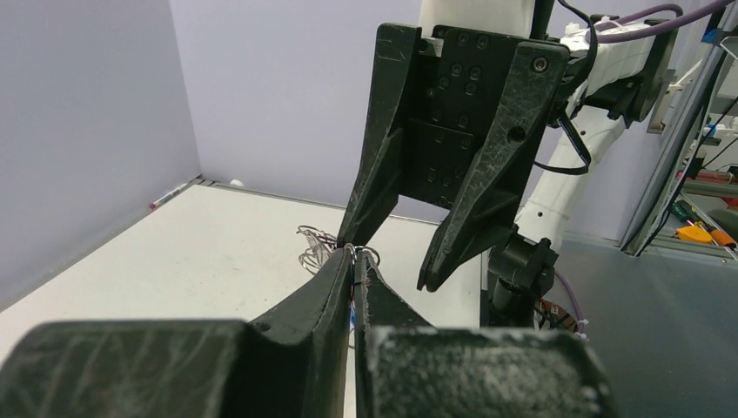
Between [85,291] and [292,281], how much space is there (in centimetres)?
33.6

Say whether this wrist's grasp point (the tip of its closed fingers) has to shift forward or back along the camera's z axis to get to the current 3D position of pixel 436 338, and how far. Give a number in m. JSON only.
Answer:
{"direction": "back", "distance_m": 0.117}

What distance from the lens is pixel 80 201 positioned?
70.7 cm

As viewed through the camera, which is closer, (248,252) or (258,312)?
(258,312)

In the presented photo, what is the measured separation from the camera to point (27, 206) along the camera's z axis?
0.62 meters

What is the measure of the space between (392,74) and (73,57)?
716 mm

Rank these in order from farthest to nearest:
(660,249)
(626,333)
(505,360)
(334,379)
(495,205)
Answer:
(660,249) → (626,333) → (495,205) → (334,379) → (505,360)

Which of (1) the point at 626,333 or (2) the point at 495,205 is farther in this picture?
(1) the point at 626,333

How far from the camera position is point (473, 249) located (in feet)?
0.63

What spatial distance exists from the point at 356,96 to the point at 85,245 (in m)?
0.62

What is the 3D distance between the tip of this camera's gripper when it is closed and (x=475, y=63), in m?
0.12

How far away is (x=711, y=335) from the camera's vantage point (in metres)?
0.58

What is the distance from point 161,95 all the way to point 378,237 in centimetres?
58.7

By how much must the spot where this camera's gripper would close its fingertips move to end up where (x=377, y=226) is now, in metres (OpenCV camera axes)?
(0.011, -0.010, 0.052)

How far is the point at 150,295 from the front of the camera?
1.995ft

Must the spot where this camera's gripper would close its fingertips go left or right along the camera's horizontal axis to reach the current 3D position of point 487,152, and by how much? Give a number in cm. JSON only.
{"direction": "right", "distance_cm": 6.1}

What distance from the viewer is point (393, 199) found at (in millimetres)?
217

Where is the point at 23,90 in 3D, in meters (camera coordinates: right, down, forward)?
(-0.534, -0.192, 0.580)

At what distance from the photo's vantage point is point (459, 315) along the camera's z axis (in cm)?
59.6

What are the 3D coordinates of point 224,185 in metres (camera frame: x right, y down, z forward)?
(-0.373, -0.075, 0.983)

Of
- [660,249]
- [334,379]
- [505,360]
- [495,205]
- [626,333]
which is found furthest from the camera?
[660,249]

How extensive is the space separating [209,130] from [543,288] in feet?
2.77

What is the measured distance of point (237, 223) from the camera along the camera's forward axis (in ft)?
2.63

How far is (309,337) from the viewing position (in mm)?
61

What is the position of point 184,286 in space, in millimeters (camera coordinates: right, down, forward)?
(-307, 121, 630)

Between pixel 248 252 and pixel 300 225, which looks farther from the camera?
pixel 300 225

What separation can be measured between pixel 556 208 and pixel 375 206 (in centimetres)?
39.9
